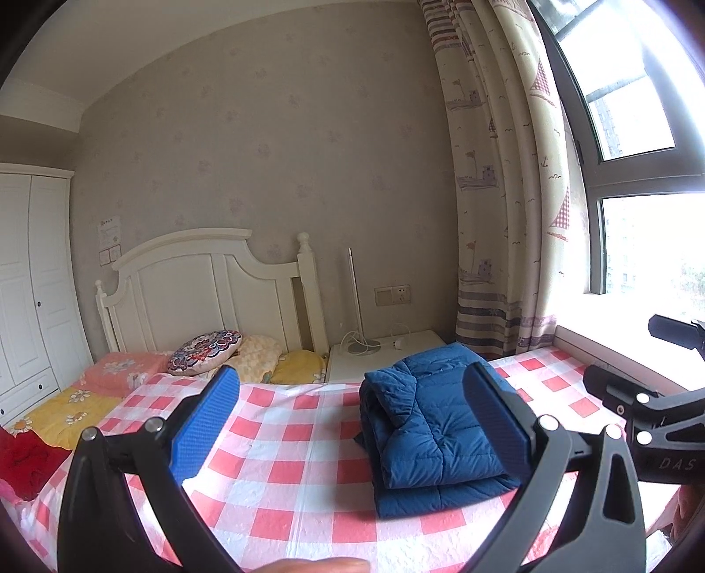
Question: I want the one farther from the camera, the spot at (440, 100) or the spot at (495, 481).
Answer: spot at (440, 100)

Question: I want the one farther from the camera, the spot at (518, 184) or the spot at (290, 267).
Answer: spot at (290, 267)

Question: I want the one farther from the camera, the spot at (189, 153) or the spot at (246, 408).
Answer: spot at (189, 153)

